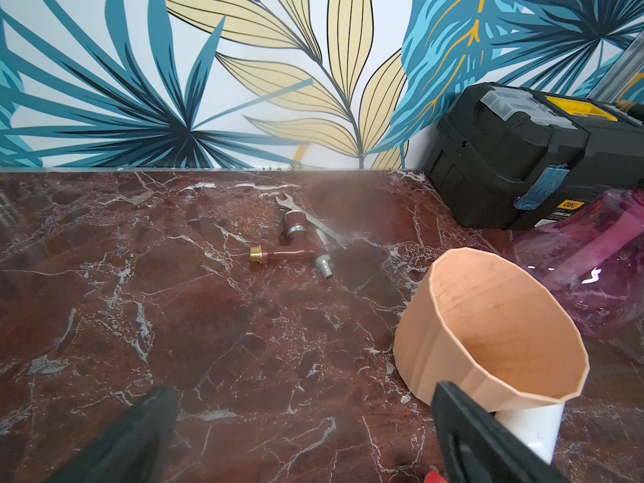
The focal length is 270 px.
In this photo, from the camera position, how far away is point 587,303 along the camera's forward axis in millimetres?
386

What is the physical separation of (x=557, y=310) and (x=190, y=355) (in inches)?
14.38

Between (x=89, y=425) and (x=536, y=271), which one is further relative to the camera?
(x=536, y=271)

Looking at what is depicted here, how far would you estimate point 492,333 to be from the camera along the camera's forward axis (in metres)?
0.33

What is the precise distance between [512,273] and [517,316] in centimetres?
4.5

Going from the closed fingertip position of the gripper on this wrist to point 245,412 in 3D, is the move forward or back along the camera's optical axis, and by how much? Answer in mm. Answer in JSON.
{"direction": "forward", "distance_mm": 165}

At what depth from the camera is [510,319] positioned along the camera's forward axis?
12.29 inches

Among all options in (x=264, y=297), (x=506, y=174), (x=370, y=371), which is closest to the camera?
(x=370, y=371)

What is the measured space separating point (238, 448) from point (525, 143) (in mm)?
511

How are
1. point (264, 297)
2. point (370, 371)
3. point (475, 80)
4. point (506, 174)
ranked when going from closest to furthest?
point (370, 371)
point (264, 297)
point (506, 174)
point (475, 80)

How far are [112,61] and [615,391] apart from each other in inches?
31.01

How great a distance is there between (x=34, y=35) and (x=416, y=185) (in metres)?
0.64

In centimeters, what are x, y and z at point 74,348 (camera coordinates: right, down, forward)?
(-25.2, 10.2, 25.6)

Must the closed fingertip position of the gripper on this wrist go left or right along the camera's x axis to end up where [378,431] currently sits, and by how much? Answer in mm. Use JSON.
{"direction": "right", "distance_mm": 63}

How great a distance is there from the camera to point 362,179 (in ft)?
1.83

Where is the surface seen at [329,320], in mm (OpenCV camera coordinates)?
(9, 93, 345)

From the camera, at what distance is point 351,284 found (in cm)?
38.7

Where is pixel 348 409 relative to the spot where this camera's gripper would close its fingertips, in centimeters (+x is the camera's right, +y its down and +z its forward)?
(3.4, 11.4, 19.1)

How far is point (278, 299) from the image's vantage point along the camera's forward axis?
346mm

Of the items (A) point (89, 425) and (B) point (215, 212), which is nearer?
(A) point (89, 425)

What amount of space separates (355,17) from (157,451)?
516 mm

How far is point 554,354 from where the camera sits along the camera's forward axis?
263 mm

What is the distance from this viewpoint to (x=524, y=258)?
415 millimetres

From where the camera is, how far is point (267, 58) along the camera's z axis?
411mm

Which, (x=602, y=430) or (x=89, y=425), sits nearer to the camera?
(x=89, y=425)

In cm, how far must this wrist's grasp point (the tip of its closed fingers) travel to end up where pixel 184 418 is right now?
22.0

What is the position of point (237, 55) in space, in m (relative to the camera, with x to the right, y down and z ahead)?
(-0.128, -0.261, 0.395)
